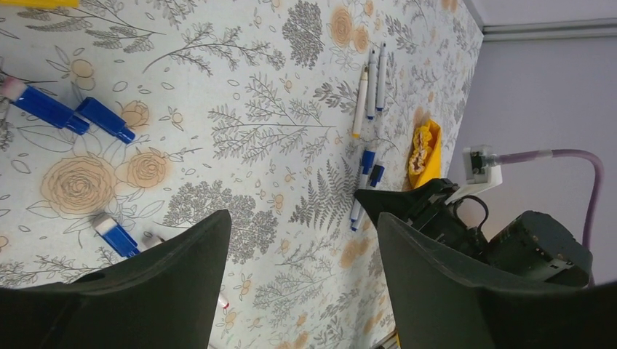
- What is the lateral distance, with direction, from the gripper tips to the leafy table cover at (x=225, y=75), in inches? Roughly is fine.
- It comes to 3 in to the left.
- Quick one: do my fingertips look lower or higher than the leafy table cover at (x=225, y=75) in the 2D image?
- The fingertips are lower in the 2D image.
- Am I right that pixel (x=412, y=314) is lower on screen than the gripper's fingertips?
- Yes.
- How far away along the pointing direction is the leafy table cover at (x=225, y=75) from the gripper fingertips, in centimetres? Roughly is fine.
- 14 cm in the pointing direction.
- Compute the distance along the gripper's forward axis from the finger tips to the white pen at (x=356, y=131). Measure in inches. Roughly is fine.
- The white pen at (x=356, y=131) is 9 in ahead.
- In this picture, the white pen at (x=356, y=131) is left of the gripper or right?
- Right, as far as I can tell.
